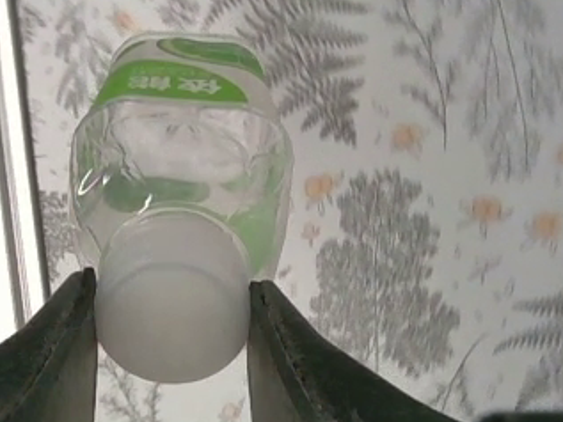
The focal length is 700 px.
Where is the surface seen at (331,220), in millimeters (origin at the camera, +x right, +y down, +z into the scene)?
(28, 6, 416)

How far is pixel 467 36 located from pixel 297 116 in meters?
0.110

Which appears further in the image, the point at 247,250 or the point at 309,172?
the point at 309,172

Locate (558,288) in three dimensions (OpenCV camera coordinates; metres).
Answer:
(0.157, 0.044, 0.426)

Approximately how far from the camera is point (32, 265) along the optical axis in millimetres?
399

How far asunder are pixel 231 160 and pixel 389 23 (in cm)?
28.2

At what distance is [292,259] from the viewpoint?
41.3 centimetres

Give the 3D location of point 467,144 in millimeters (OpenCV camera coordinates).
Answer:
(107, -39, 424)

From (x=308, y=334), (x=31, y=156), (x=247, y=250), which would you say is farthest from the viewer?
(x=31, y=156)

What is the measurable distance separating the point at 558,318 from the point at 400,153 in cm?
13.0

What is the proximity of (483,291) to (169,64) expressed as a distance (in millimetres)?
280

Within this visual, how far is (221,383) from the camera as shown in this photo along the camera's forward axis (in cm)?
40.7

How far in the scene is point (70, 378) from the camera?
99mm

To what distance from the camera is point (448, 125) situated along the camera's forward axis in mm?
423

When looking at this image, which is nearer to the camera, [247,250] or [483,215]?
[247,250]

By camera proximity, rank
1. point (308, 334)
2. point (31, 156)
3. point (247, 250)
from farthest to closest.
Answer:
point (31, 156) > point (247, 250) > point (308, 334)

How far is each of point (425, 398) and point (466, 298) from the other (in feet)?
0.203

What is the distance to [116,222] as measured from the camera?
162 mm

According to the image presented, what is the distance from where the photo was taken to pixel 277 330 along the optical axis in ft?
0.366

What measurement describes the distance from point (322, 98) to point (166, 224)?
0.287 m

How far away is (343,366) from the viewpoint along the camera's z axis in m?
0.097

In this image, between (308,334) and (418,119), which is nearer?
(308,334)

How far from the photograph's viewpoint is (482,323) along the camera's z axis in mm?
421
